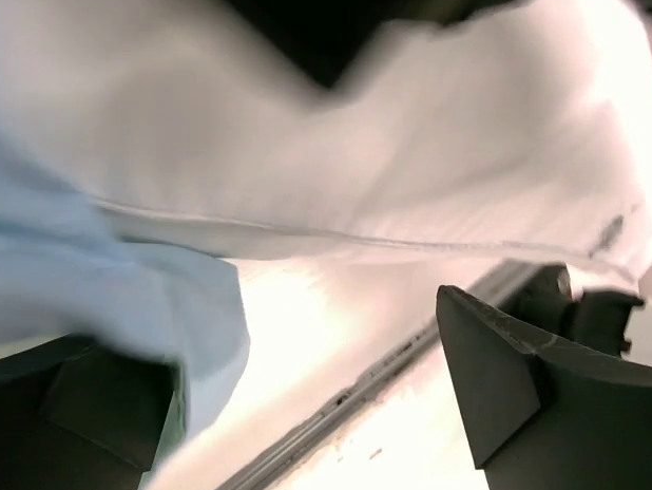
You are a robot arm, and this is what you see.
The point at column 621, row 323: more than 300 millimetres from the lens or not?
yes
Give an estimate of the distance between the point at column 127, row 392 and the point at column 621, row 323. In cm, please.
That's roughly 46.5 centimetres.
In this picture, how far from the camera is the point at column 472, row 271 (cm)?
I'd say 47.0 centimetres.
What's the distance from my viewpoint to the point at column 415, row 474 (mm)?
The point at column 415, row 474 sits about 452 millimetres away.
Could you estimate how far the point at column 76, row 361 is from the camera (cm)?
Maybe 8.3 centimetres.
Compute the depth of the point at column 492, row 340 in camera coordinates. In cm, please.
About 10.0 centimetres.
